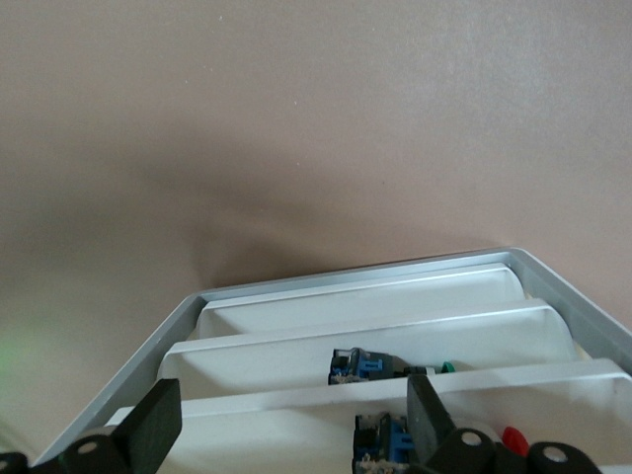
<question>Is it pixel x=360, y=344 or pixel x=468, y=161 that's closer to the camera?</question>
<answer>pixel x=360, y=344</answer>
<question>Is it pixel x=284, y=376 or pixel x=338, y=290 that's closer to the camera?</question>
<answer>pixel x=284, y=376</answer>
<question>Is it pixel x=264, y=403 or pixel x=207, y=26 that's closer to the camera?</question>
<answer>pixel x=264, y=403</answer>
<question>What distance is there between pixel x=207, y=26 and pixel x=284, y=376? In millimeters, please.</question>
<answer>254</answer>
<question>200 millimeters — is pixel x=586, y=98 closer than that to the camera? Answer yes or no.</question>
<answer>no</answer>
